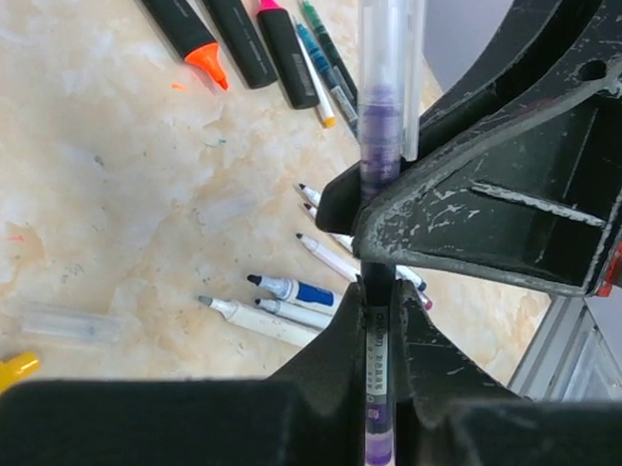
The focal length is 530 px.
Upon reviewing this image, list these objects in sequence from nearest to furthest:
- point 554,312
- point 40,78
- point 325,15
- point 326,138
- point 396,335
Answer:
point 396,335 → point 40,78 → point 326,138 → point 325,15 → point 554,312

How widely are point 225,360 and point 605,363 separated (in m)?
0.497

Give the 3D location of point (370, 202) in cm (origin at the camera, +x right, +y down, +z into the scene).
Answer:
(1.5, -0.7, 12.9)

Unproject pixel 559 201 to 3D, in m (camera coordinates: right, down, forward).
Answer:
(0.076, -0.010, 0.155)

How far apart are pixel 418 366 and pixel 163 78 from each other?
0.955 feet

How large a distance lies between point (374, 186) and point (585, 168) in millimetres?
70

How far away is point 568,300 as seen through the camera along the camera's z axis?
598 millimetres

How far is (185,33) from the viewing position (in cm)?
33.4

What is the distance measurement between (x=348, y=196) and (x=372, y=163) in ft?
0.038

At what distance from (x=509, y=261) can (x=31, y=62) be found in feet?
0.835

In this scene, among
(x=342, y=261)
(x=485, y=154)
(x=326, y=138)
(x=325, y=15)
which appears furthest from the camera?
(x=325, y=15)

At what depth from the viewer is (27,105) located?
0.276 m

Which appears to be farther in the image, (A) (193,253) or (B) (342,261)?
(B) (342,261)

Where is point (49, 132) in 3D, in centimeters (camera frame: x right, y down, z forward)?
(-12.6, -4.9, 27.9)

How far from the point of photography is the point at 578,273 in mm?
152

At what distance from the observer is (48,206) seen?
26.7cm

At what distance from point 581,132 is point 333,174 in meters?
0.260

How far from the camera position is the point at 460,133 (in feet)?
0.450

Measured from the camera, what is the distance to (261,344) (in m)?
0.317

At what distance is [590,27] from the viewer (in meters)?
0.143

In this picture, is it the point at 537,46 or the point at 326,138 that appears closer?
the point at 537,46

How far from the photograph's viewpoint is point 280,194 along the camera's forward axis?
14.27 inches
